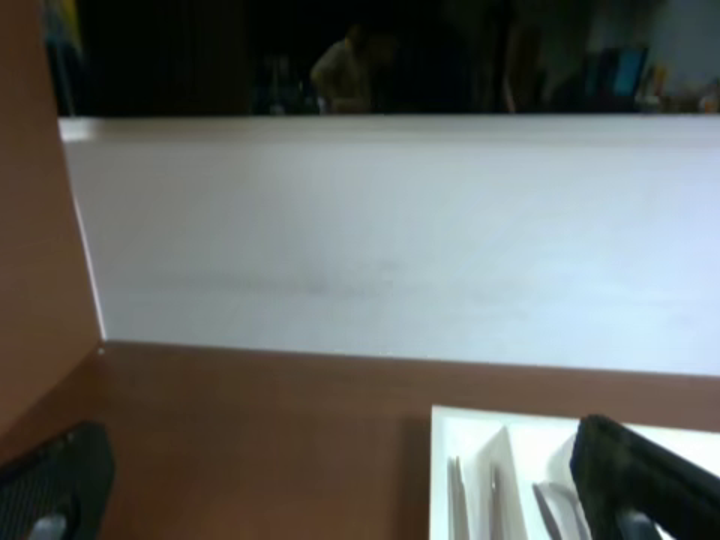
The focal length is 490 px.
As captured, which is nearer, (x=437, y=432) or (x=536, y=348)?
(x=437, y=432)

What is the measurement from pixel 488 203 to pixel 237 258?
0.394 metres

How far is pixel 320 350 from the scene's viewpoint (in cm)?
82.6

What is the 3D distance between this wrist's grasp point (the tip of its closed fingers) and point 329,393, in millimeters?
654

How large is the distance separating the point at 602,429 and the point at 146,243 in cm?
80.0

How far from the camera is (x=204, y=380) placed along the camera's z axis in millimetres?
759

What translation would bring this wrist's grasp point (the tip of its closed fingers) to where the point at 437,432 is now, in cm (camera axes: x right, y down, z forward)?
(9.6, 16.1, 49.1)

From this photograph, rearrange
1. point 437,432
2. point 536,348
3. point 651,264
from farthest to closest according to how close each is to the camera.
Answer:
1. point 536,348
2. point 651,264
3. point 437,432

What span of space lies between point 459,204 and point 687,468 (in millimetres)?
657

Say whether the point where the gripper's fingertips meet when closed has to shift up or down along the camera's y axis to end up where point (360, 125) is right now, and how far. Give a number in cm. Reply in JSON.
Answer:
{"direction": "up", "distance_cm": 23.8}

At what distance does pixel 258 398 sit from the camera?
28.24 inches

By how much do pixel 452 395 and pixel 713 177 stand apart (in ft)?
1.519

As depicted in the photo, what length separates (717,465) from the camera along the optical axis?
57.8 cm

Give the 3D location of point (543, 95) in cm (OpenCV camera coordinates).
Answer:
(26.4, -25.1, 70.6)

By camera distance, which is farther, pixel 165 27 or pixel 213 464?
pixel 165 27

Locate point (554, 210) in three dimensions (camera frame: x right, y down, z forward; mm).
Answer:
(276, -84, 700)

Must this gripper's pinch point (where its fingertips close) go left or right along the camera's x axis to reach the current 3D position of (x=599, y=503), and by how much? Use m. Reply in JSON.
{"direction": "right", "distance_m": 0.047}

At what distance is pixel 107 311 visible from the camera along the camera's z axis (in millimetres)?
839

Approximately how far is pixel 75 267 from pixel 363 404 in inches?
20.10

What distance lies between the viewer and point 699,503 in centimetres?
6.4

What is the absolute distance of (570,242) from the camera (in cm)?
71.4

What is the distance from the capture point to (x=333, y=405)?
2.309 feet

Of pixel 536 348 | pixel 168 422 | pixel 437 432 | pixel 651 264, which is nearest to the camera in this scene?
pixel 437 432

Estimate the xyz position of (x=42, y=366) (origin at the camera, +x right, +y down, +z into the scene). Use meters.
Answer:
(-0.474, 0.144, 0.707)

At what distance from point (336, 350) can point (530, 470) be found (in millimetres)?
353

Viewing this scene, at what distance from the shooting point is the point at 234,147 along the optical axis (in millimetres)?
708

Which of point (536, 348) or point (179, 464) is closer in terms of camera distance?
point (179, 464)
